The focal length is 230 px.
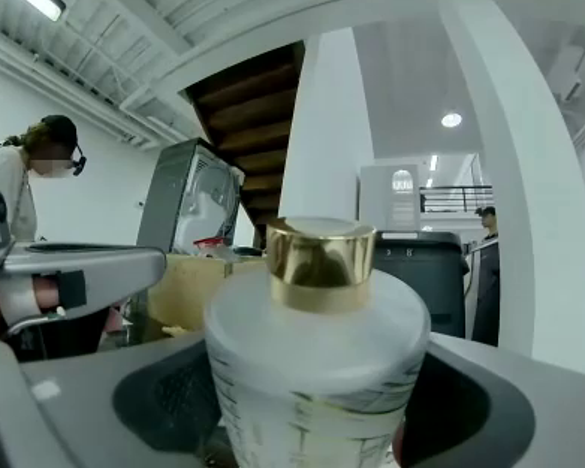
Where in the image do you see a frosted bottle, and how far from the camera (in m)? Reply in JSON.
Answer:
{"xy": [316, 328], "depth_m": 0.067}

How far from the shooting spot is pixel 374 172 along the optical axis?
1925 mm

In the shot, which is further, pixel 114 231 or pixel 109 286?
pixel 114 231

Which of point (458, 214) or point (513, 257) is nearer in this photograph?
point (513, 257)

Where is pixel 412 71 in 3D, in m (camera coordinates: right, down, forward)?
(2.343, -3.296, 3.541)

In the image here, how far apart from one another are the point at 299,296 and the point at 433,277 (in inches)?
33.57

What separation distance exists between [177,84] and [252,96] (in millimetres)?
692

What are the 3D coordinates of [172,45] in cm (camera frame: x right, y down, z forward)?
(-99.6, -147.2, 138.7)

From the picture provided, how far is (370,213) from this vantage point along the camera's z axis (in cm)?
183.7

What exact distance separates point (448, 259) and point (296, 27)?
158.6cm

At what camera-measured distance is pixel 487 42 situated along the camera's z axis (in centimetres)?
48.1

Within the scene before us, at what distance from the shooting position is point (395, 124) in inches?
193.56

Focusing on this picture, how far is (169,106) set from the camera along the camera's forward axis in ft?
6.643

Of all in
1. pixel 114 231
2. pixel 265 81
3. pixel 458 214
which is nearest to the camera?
pixel 265 81

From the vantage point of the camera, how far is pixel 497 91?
1.492 ft

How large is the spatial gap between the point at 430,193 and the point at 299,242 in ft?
18.851

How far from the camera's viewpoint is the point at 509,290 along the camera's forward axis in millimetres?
484

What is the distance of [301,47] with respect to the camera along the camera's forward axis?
136.5 centimetres
